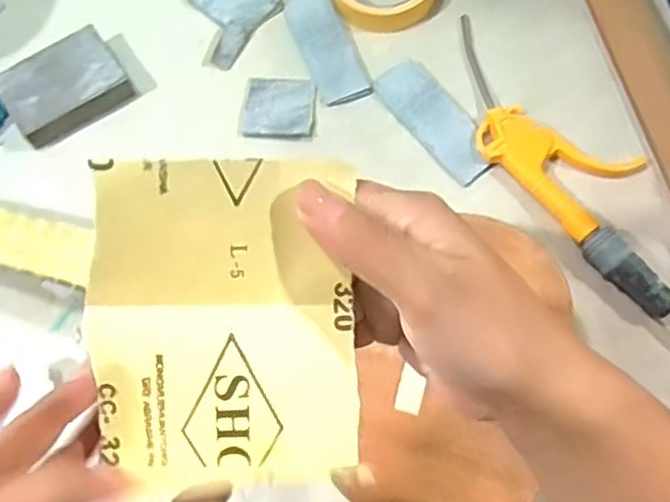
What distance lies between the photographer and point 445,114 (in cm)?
55.6

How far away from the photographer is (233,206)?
8.58 inches

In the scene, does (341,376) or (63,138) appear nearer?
(341,376)

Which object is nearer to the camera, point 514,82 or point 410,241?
point 410,241

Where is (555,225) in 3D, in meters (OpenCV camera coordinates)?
(0.170, -0.019, 0.524)

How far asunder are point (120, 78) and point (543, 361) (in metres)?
0.45

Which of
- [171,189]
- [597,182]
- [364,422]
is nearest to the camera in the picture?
[171,189]

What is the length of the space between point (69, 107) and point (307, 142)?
7.85 inches

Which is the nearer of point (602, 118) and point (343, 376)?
point (343, 376)

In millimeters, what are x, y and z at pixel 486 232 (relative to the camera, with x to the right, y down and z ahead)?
(100, -12, 447)

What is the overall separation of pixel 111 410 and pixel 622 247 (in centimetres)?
39.9

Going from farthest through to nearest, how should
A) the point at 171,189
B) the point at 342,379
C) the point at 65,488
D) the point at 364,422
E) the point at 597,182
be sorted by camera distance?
1. the point at 597,182
2. the point at 364,422
3. the point at 342,379
4. the point at 171,189
5. the point at 65,488

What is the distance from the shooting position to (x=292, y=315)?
23.5cm

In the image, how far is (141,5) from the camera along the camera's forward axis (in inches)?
23.94

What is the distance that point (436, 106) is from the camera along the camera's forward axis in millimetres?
558

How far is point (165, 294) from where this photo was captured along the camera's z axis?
0.22 m

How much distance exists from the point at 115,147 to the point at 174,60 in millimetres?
95

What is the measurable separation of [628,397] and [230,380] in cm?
13.8

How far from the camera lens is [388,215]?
0.23 m

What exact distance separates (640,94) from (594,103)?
0.113 feet

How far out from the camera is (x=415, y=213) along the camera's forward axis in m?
0.23

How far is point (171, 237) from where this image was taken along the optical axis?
0.703 feet

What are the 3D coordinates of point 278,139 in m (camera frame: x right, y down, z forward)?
(-0.047, -0.092, 0.549)
